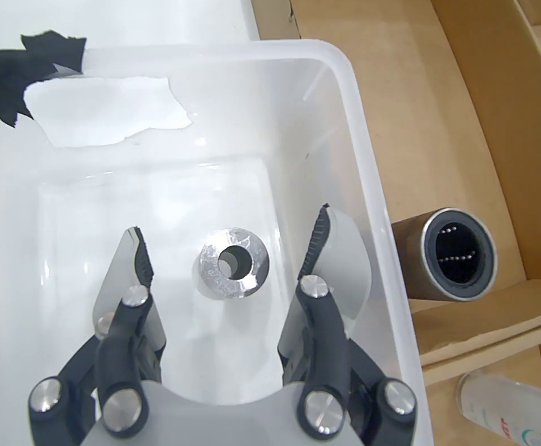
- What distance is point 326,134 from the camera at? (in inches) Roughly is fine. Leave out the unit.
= 5
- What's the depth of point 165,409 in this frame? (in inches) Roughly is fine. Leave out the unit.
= 2
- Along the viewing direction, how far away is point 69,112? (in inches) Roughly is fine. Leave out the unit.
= 5
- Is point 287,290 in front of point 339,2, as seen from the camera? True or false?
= True.
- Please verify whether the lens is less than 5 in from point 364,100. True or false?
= False.
